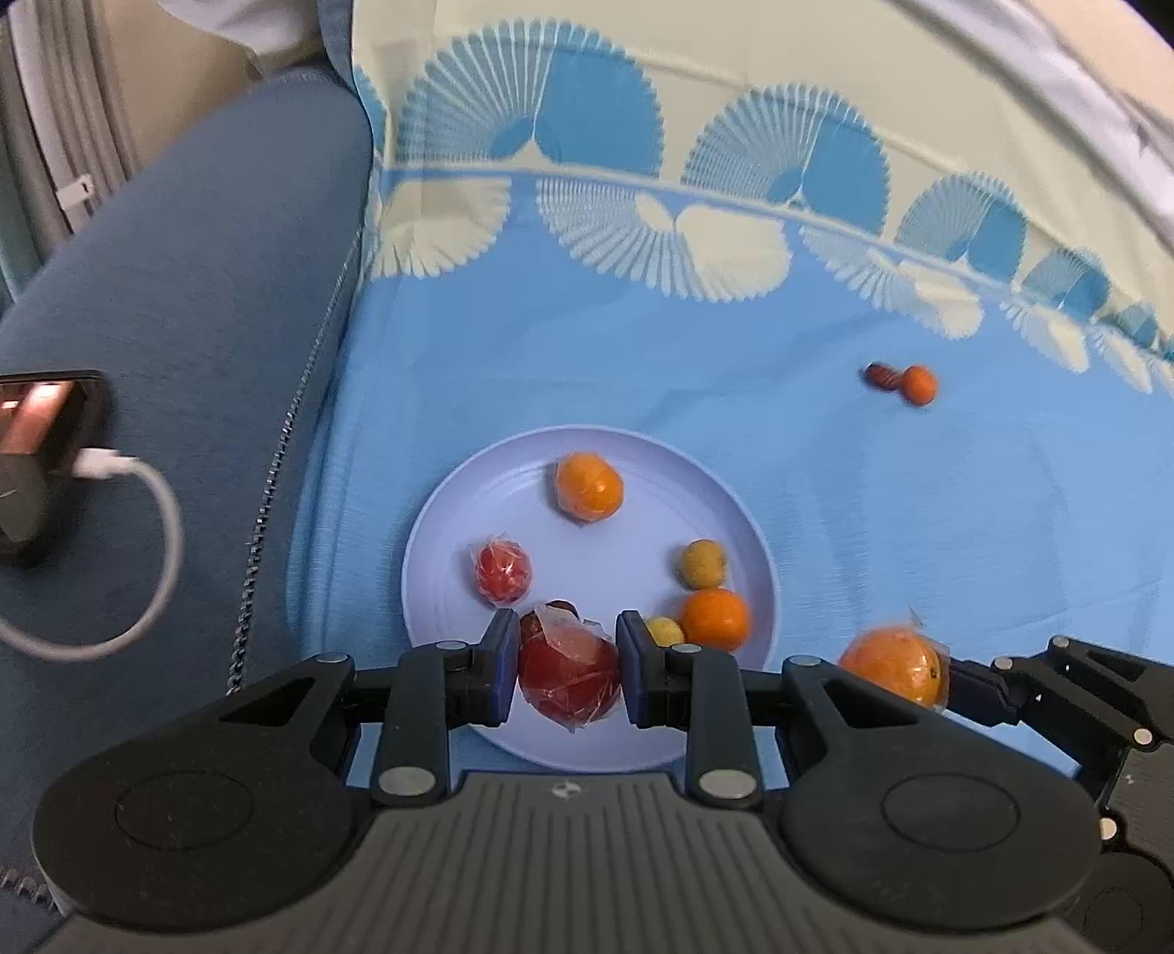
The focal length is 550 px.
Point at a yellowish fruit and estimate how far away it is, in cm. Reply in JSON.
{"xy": [705, 563], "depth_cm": 29.0}
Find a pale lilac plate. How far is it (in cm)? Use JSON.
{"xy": [439, 528], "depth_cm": 29.0}
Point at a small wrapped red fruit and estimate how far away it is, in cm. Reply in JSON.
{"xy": [503, 572], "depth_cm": 26.8}
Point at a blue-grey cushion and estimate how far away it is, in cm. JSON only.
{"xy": [220, 293], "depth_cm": 22.5}
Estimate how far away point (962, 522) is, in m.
0.355
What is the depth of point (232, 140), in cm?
28.9
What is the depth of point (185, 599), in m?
0.176
